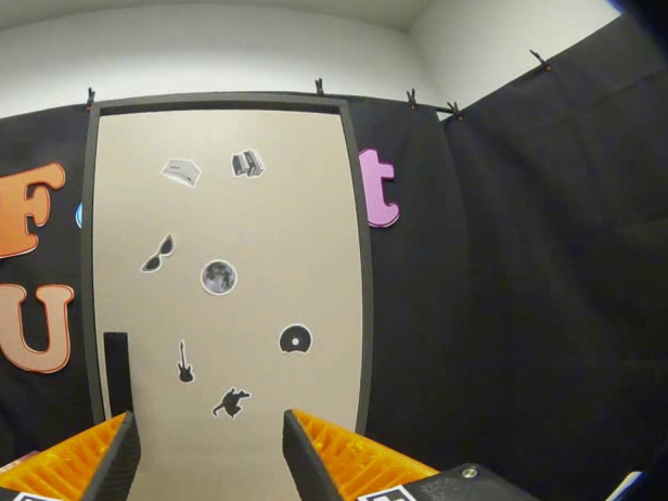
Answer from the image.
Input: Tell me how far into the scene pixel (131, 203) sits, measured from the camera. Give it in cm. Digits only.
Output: 38.8
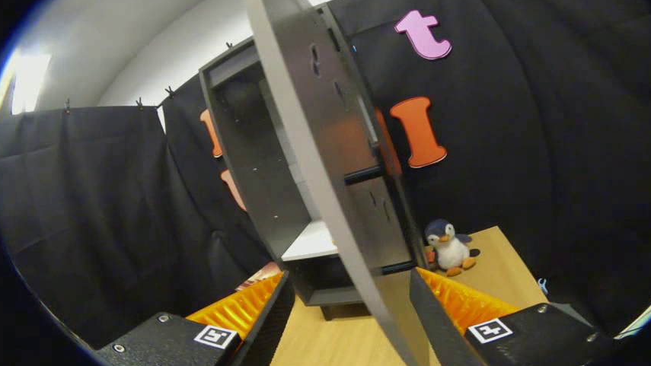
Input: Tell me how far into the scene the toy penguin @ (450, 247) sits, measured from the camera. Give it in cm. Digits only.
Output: 67.0
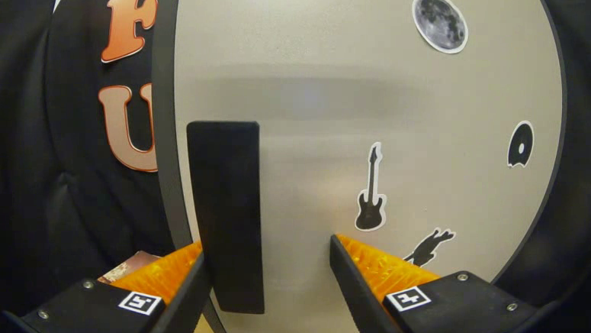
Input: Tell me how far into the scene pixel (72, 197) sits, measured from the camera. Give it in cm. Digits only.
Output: 69.0
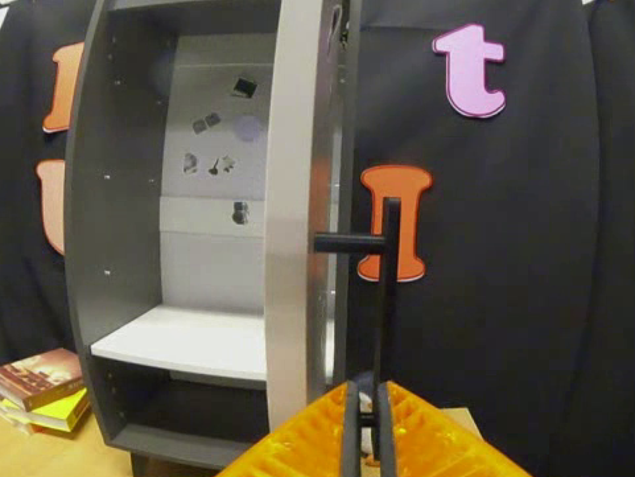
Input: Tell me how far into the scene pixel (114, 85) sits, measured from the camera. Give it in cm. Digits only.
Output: 58.4
